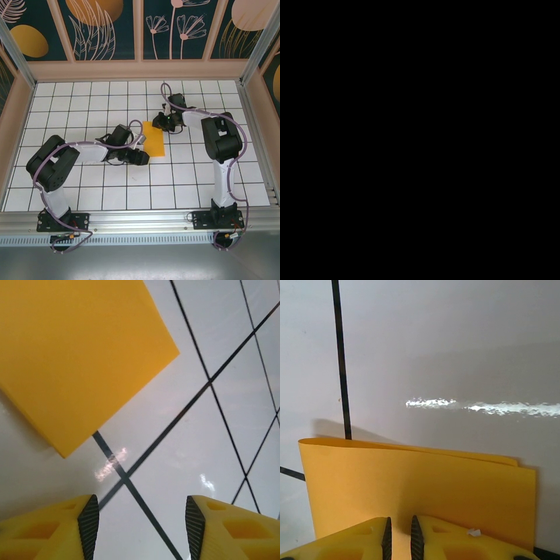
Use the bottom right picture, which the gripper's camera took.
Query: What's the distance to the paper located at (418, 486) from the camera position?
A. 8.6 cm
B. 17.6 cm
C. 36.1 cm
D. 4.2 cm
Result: A
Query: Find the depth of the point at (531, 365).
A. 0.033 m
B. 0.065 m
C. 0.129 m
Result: B
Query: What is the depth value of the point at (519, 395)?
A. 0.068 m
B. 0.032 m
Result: A
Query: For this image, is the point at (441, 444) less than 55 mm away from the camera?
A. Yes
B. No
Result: B
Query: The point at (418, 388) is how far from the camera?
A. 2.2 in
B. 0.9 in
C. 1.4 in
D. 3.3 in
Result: D
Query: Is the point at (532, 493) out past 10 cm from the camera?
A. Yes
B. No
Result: B
